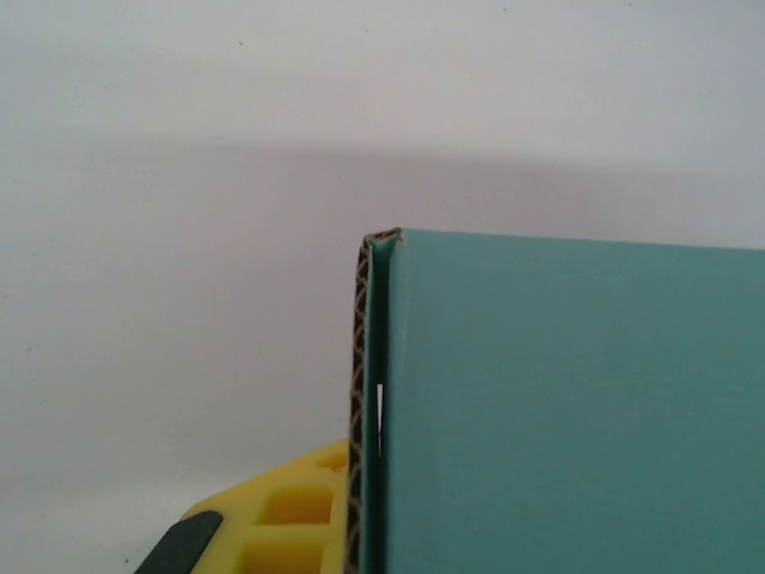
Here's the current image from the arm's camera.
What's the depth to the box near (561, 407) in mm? 54
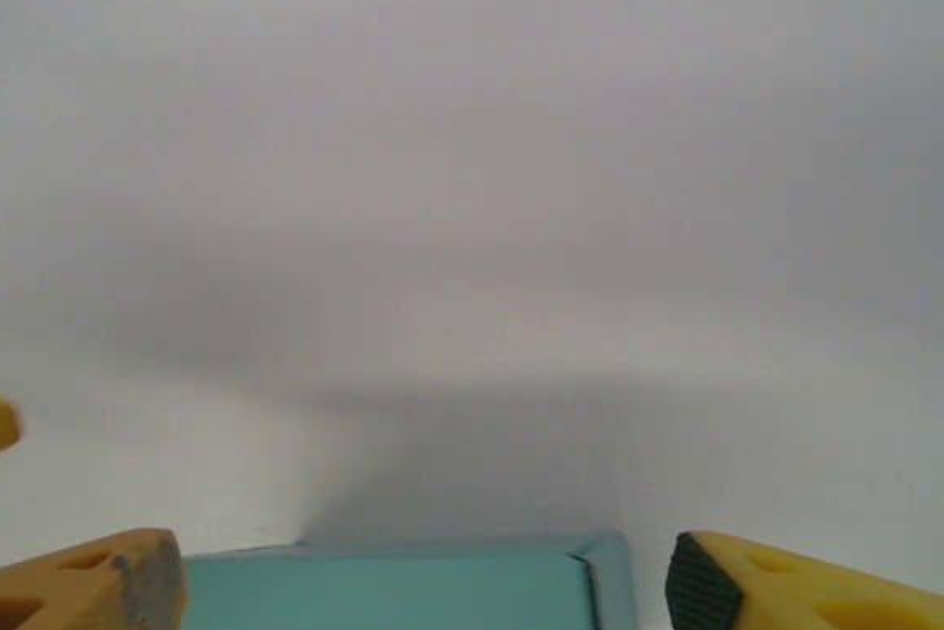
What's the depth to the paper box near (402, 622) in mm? 171
